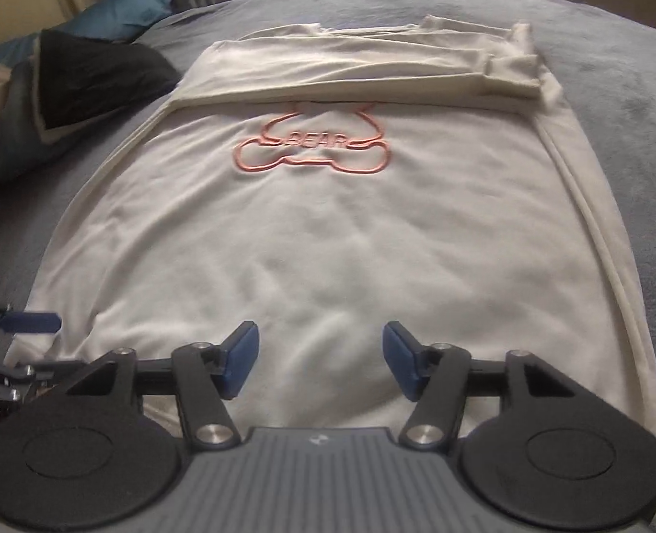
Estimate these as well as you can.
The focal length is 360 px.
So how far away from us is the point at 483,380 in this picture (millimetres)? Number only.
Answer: 85
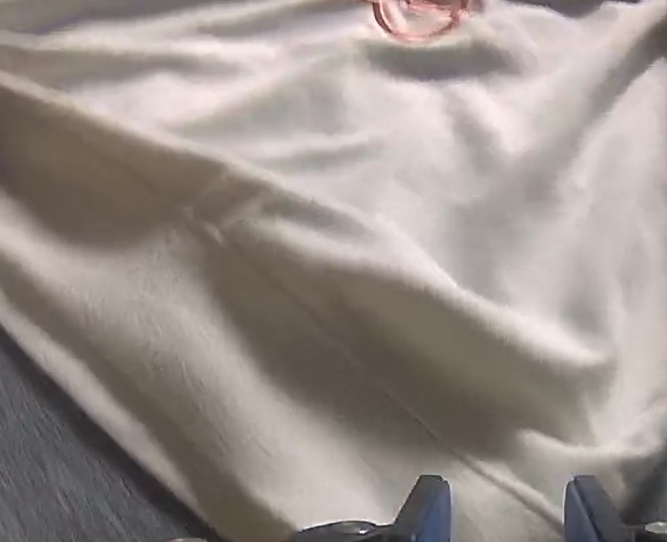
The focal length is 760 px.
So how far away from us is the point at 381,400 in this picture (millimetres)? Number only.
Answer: 231
